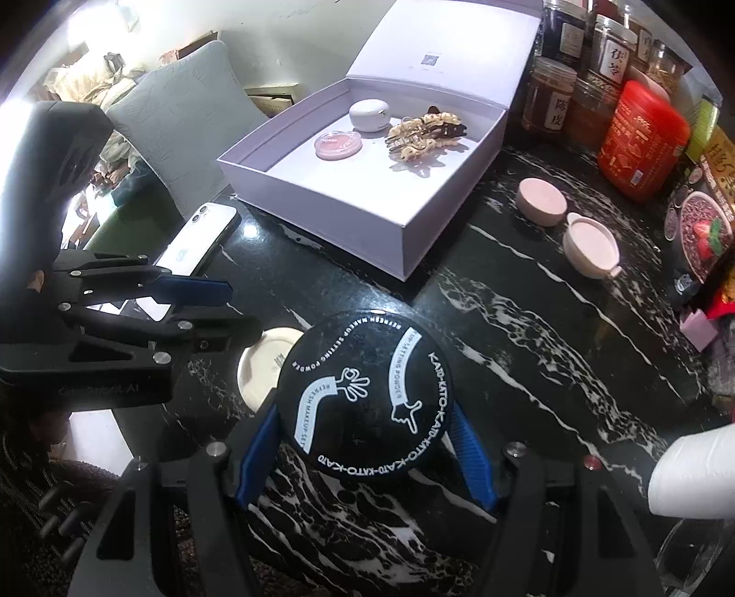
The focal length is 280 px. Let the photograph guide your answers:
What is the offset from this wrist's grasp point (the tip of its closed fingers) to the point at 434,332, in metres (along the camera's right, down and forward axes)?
(0.048, -0.027, 0.064)

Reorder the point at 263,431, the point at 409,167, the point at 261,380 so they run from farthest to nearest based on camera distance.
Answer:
1. the point at 409,167
2. the point at 261,380
3. the point at 263,431

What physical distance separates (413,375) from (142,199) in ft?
3.327

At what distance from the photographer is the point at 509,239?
0.708 feet

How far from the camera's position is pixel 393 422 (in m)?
0.095

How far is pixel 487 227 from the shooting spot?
223 millimetres

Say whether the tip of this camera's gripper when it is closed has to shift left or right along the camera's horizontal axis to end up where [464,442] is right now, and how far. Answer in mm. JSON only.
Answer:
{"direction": "right", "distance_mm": 34}

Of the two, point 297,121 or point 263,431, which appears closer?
point 263,431

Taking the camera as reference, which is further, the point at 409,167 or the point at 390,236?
the point at 409,167

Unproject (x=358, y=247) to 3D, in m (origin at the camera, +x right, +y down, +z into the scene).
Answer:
(-0.005, -0.054, 0.211)

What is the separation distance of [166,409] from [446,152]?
1.255ft

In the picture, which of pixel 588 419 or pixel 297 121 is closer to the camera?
pixel 588 419

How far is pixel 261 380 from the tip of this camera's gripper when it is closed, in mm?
61

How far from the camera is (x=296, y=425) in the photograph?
98 mm

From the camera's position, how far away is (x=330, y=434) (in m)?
0.096

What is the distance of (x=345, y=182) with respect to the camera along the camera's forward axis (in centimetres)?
26.2

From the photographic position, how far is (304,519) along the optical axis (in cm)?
15.2

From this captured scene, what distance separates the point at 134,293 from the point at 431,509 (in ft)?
0.747

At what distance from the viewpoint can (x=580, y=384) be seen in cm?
16.1

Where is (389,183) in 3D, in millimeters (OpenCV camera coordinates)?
(24, -132, 253)

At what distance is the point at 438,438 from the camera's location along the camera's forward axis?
0.091 m

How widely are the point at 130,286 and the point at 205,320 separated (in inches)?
2.57

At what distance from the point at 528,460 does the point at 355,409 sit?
0.202 ft

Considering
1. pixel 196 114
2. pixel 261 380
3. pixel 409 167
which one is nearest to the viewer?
pixel 261 380

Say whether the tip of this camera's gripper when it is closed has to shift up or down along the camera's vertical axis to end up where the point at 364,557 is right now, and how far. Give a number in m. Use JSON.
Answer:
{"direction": "down", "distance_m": 0.122}

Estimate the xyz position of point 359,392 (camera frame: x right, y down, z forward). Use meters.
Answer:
(-0.002, 0.027, 0.101)

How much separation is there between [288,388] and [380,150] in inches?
11.03
